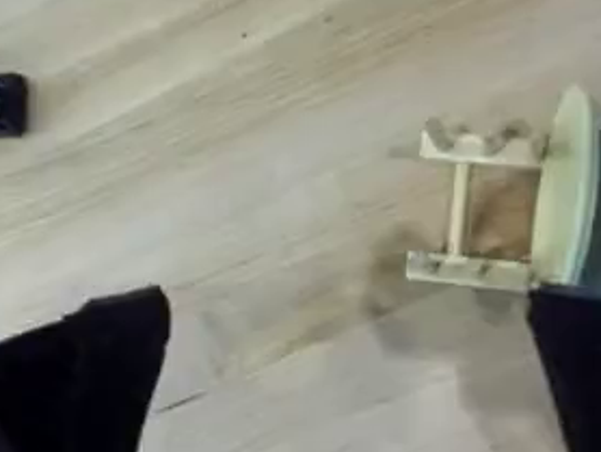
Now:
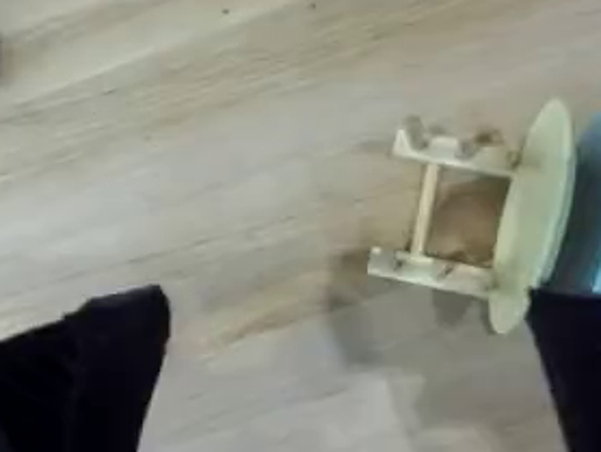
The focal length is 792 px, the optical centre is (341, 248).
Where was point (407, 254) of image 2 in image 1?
[443, 255]
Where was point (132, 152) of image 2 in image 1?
[168, 182]
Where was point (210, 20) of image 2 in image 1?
[231, 45]
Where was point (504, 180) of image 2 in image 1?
[535, 172]
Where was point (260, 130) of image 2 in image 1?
[289, 147]
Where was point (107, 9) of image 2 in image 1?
[131, 46]
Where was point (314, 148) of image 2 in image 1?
[343, 159]
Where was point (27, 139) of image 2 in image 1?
[67, 179]
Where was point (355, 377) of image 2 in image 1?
[406, 383]
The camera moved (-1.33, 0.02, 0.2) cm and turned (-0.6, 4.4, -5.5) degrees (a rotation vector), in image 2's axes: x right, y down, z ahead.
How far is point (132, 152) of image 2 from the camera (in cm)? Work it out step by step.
In image 1: (168, 182)
Lens distortion: small
With the camera's turn undone = (168, 182) rotated by (0.6, -4.4, 5.5) degrees = (111, 153)
Shift in x = 111 − 132 = -21 px
Pixels from centre = 111 − 341 = -230 px
Depth = (focal length × move right − pixels from centre × move ahead) / shift = (792 × (-1.33) − (-230) × 0.2) / (-21) = (-1053.36 − (-46)) / (-21) = -1007.36 / (-21) = 48.0 cm
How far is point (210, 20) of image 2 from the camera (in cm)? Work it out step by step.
In image 1: (231, 45)
Lens distortion: small
With the camera's turn undone = (231, 45) rotated by (0.6, -4.4, 5.5) degrees = (189, 21)
Shift in x = 189 − 210 = -21 px
Pixels from centre = 189 − 341 = -152 px
Depth = (focal length × move right − pixels from centre × move ahead) / shift = (792 × (-1.33) − (-152) × 0.2) / (-21) = (-1053.36 − (-30.4)) / (-21) = -1022.96 / (-21) = 48.7 cm
